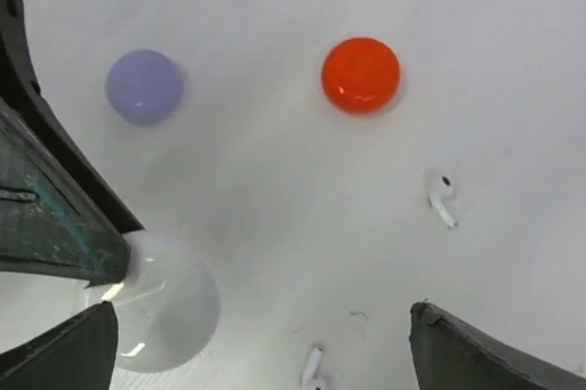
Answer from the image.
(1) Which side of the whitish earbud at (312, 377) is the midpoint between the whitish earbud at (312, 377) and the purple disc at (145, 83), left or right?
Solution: Left.
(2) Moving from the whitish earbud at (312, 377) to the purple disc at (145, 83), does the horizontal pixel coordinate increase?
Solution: No.
